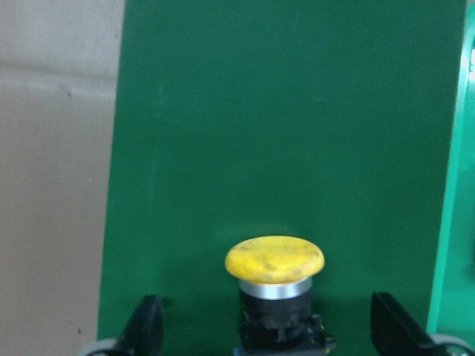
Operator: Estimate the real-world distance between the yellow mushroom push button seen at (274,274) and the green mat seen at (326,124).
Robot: 67 millimeters
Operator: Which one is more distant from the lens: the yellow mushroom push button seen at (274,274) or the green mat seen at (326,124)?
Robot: the green mat
